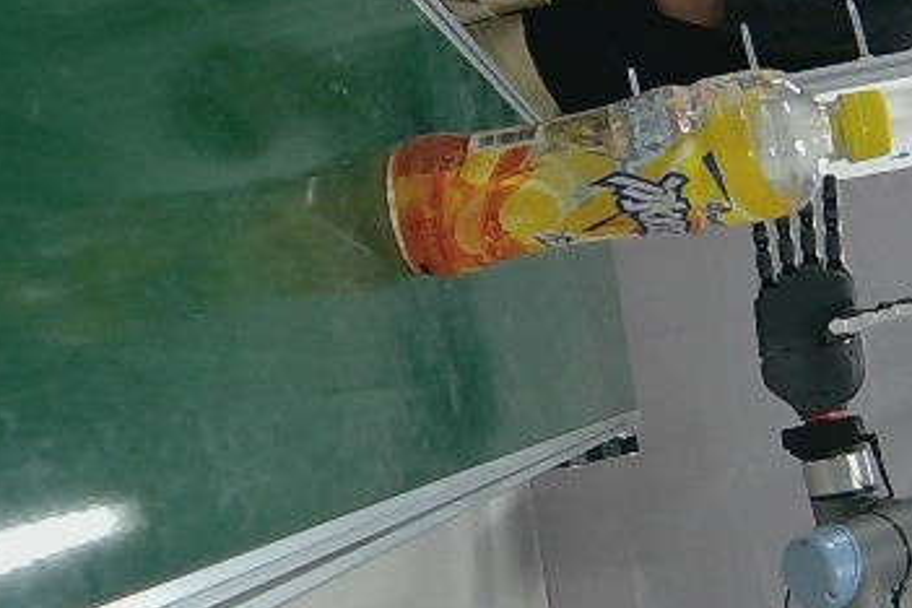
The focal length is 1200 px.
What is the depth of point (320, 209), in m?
0.431
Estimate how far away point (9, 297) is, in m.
0.236
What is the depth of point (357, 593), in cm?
96.9
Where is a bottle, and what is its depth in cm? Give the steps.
Pixel: (728, 149)
Opposite edges: (627, 101), (651, 231)
Span in the image = √((651 − 627)² + (231 − 101)²) = 132 px
True span ≈ 5.8 cm
Distance = focal length × true span / span in the image = 1200 × 5.8 / 132 = 52.7 cm
